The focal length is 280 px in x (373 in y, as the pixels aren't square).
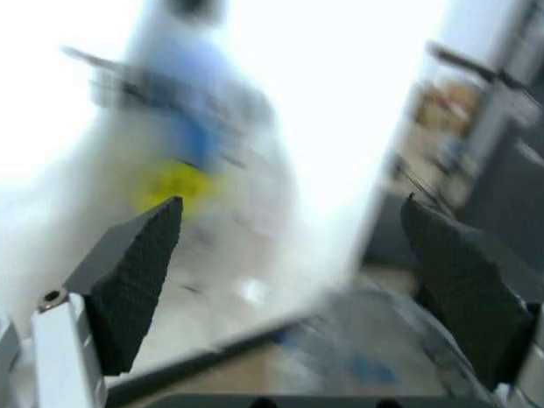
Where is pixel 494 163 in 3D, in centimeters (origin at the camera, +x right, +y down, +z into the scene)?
(48.6, -6.7, 62.4)

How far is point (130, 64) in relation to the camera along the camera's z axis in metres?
0.25

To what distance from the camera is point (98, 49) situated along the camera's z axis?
0.22 meters

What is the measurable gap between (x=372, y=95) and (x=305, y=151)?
0.16 metres

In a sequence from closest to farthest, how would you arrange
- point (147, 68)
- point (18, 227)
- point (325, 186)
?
point (18, 227), point (147, 68), point (325, 186)

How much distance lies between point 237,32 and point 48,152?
8.51 inches

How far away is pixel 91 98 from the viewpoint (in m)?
0.22

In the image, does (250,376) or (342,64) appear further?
(250,376)

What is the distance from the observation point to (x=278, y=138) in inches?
18.17

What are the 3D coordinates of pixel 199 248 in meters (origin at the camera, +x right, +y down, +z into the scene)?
(-0.108, 0.050, 0.421)

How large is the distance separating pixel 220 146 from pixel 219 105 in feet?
0.15

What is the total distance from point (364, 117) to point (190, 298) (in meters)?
0.41

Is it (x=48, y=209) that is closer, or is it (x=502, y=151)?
(x=48, y=209)

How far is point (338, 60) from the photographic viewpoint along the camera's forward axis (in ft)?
1.53

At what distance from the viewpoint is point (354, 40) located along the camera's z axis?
46.8 cm

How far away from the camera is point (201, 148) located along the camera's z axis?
36.1 centimetres

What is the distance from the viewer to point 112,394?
19.26 inches

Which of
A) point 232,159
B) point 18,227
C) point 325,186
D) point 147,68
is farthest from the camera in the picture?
point 325,186

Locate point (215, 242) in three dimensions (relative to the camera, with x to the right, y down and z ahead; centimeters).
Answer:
(-8.6, 4.5, 43.8)

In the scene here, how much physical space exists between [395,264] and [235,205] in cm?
82.9

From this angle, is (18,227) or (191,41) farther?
(191,41)

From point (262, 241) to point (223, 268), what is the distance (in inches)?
2.82

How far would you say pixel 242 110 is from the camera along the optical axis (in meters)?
0.37
